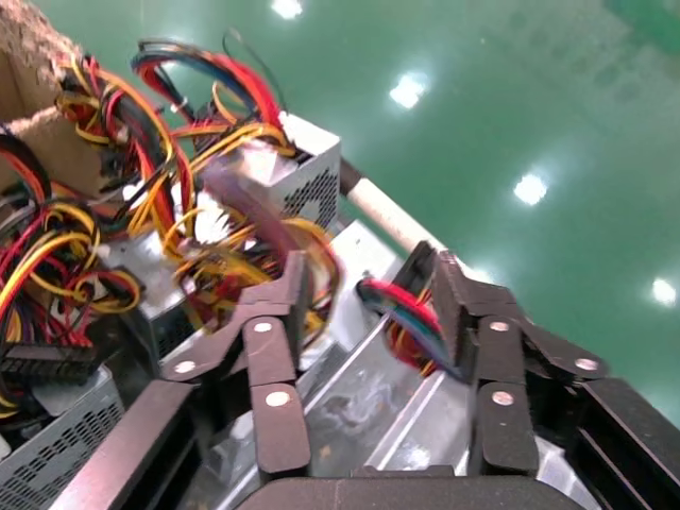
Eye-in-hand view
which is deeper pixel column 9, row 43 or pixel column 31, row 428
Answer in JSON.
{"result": "pixel column 9, row 43"}
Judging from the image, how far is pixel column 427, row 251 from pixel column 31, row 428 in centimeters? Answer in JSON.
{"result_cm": 25.6}
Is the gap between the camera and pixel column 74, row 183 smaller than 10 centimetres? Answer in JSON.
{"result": false}
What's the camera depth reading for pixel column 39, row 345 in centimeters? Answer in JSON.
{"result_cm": 21.9}
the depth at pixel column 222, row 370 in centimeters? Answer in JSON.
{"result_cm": 10.5}
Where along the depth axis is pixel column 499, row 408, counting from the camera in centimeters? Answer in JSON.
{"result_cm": 8.7}
